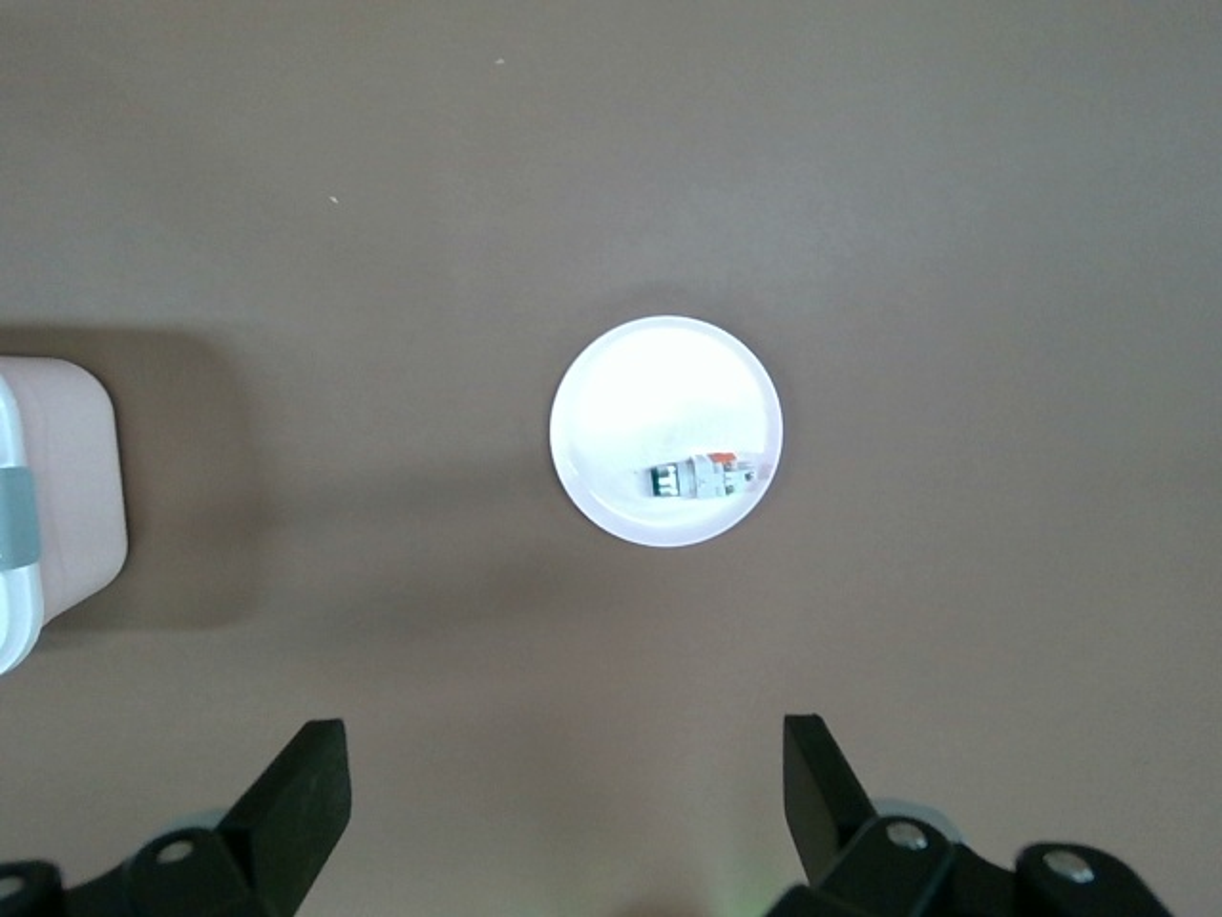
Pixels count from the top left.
How far from the camera would you say the white plate at (669, 390) is?
(a) 38.2 centimetres (b) 24.4 centimetres (c) 59.6 centimetres (d) 93.0 centimetres
(c)
How wide must the gripper open to fit around the white plate at (669, 390)?
(a) 40.2 centimetres (b) 8.5 centimetres (c) 3.9 centimetres (d) 18.5 centimetres
(d)
